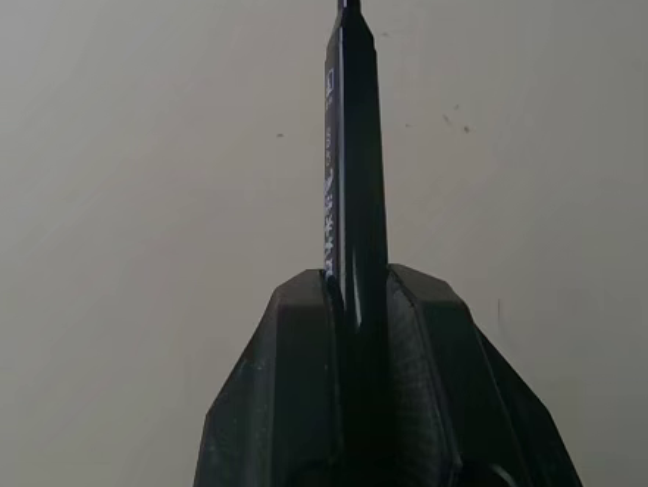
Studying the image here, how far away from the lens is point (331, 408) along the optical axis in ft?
0.205

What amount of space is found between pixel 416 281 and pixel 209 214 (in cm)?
10.0

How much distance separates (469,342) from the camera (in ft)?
0.233

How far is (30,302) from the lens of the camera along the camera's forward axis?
15.2cm

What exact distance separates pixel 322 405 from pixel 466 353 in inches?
0.74

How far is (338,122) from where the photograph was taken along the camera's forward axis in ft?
0.341

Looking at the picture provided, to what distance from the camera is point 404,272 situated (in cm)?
8.8

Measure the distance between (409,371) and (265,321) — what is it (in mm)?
19

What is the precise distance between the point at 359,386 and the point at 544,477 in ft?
0.088

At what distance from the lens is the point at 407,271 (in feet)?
0.293

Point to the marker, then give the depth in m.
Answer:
(354, 166), 0.100 m

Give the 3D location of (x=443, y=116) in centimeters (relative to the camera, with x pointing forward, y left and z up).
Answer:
(19.8, -4.0, 4.3)

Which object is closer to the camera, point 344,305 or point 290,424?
point 290,424

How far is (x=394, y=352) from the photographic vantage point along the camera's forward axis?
0.263 ft

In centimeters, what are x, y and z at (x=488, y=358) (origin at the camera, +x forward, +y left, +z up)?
(7.1, -2.0, -1.4)

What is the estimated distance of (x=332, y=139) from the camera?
0.104m
